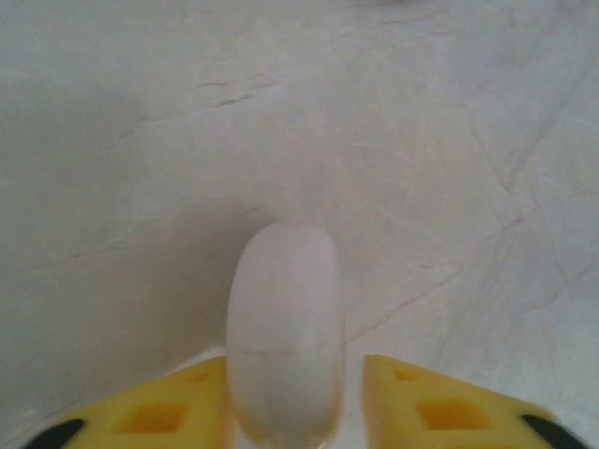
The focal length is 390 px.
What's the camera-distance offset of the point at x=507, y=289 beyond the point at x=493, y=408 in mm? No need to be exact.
about 101 mm

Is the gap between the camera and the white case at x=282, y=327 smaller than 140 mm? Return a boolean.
true

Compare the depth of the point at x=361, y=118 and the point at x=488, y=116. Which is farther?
the point at x=488, y=116

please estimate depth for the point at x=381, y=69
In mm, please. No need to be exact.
about 113 mm

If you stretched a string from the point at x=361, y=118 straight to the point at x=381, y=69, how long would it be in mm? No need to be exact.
about 15 mm

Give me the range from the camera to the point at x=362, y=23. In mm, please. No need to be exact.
about 107 mm

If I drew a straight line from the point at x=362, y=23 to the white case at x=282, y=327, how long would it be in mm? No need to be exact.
about 86 mm

